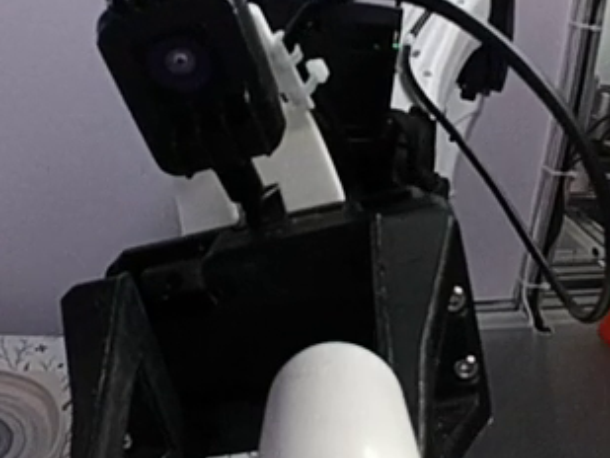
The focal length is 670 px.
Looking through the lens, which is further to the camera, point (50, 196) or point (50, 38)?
point (50, 196)

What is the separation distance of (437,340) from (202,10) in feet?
0.299

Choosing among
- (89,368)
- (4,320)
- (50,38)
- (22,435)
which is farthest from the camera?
(4,320)

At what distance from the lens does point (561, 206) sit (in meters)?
0.795

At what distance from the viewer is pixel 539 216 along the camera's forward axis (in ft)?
2.680

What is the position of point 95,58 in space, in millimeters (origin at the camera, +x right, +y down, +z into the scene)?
(-220, -176, 667)

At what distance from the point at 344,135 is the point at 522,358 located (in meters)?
0.600

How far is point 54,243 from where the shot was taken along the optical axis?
2.453 feet

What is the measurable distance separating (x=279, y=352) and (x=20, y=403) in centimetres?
52.3

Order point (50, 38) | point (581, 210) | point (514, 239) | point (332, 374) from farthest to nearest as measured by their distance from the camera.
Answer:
point (581, 210) → point (514, 239) → point (50, 38) → point (332, 374)

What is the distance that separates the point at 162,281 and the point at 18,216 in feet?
1.973

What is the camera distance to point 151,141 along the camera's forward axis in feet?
0.563

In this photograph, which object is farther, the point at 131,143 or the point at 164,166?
the point at 131,143

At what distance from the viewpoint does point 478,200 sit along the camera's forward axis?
80.5 centimetres

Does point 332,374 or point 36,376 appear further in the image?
point 36,376

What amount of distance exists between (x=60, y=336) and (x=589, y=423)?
2.055ft

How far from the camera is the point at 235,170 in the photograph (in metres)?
0.195

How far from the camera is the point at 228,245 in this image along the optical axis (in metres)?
0.186

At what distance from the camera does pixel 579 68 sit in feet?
2.382

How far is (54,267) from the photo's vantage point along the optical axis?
2.493 ft

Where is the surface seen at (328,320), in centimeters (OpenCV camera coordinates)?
(0.7, 2.6, 19.2)

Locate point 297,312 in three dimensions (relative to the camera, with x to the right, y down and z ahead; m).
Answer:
(-0.002, 0.024, 0.191)

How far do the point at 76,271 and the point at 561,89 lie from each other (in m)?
0.613
